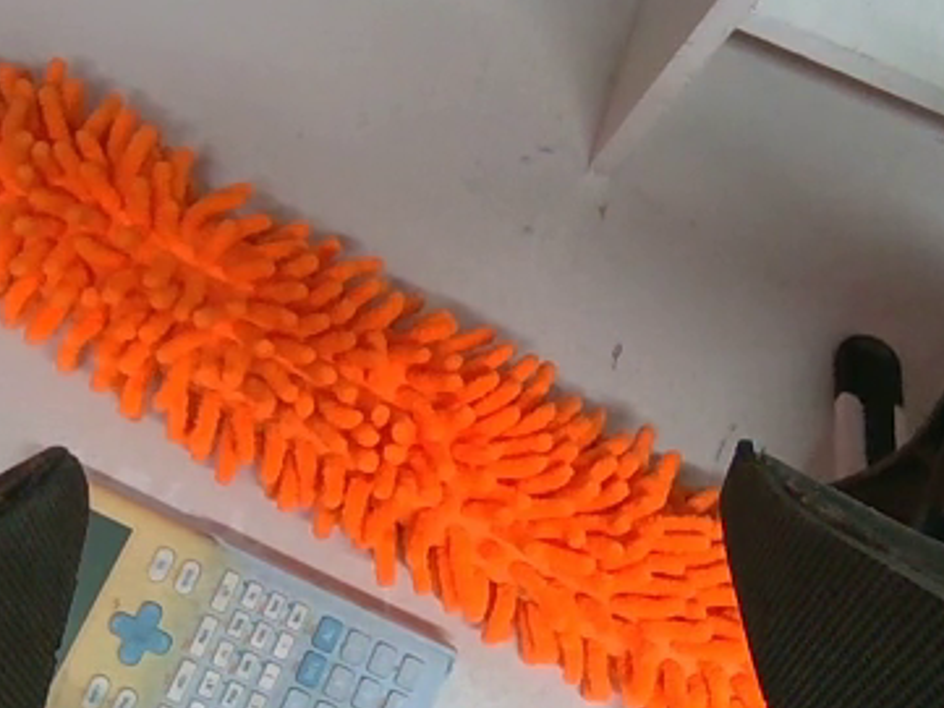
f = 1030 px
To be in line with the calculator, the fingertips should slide 56 millimetres to the left.
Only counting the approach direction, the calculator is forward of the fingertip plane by 55 millimetres.
